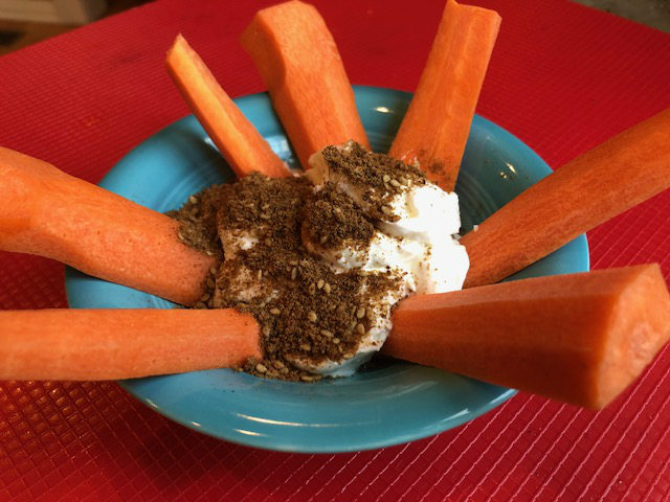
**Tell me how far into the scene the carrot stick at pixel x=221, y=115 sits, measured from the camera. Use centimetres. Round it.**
About 27cm

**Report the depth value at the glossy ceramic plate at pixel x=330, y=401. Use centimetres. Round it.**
About 21cm

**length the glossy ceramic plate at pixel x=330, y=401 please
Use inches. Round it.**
About 6in

